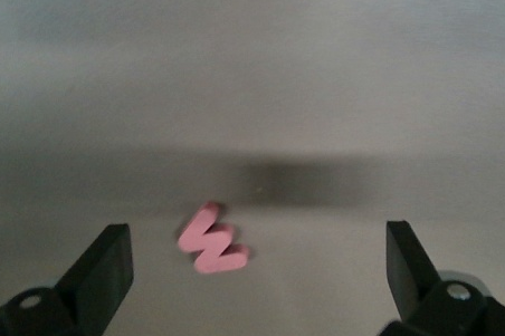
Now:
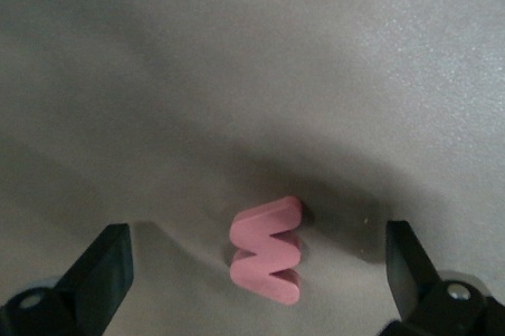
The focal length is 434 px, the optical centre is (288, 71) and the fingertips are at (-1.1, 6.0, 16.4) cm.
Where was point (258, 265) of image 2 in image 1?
[209, 255]
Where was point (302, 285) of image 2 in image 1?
[247, 250]
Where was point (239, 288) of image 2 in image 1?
[205, 274]
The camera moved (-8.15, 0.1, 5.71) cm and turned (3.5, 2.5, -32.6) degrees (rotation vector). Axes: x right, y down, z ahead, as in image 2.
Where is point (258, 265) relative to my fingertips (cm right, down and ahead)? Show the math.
Match in image 1: (209, 255)
Lens distortion: small
With the camera's turn undone = (209, 255) rotated by (-3.5, -2.5, 32.6) degrees = (90, 208)
Shift in x = 90 - 258 = -168 px
Pixels from centre = 90 - 288 = -198 px
Depth = (focal length * move right - pixels from centre * move ahead) / shift = (434 * (-8.15) - (-198) * 5.71) / (-168) = (-3537.1 - (-1130.58)) / (-168) = -2406.52 / (-168) = 14.3 cm
Right of the camera = (x - centre x) * depth / focal length = (258 - 288) * 14.3 / 434 = -1.0 cm
Down from the camera = (y - centre y) * depth / focal length = (265 - 71) * 14.3 / 434 = 6.4 cm
Offset = (right, down, depth) - fingertips = (-1.0, 6.4, 14.3) - (-1.1, 6.0, 16.4) = (0.1, 0.4, -2.1) cm
Would the fingertips close on that exact spot? yes
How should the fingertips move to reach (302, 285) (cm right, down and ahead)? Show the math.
Match in image 1: (247, 250)
Lens distortion: small
With the camera's turn undone = (247, 250) rotated by (-3.5, -2.5, 32.6) degrees = (127, 224)
Shift in x = 127 - 302 = -175 px
Pixels from centre = 127 - 288 = -161 px
Depth = (focal length * move right - pixels from centre * move ahead) / shift = (434 * (-8.15) - (-161) * 5.71) / (-175) = (-3537.1 - (-919.31)) / (-175) = -2617.79 / (-175) = 15.0 cm
Right of the camera = (x - centre x) * depth / focal length = (302 - 288) * 15.0 / 434 = 0.5 cm
Down from the camera = (y - centre y) * depth / focal length = (285 - 71) * 15.0 / 434 = 7.4 cm
Offset = (right, down, depth) - fingertips = (0.5, 7.4, 15.0) - (-1.1, 6.0, 16.4) = (1.6, 1.4, -1.4) cm
Would the fingertips close on that exact spot? maybe
